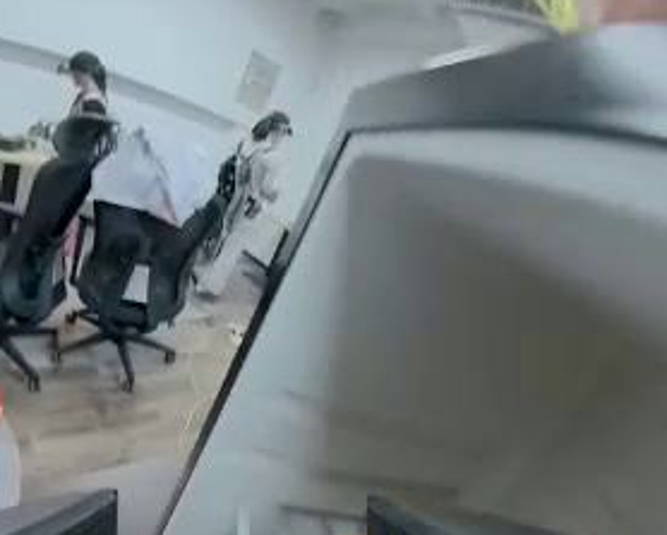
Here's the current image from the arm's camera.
| the spot at pixel (185, 370) distance from viewpoint | 1.890 metres |
| real distance the spot at pixel (58, 404) to the spot at pixel (325, 447) | 1.611 metres |
| the spot at pixel (58, 404) camera distance | 1.192 metres |
| distance the spot at pixel (406, 159) to the spot at pixel (1, 313) | 1.480 metres |
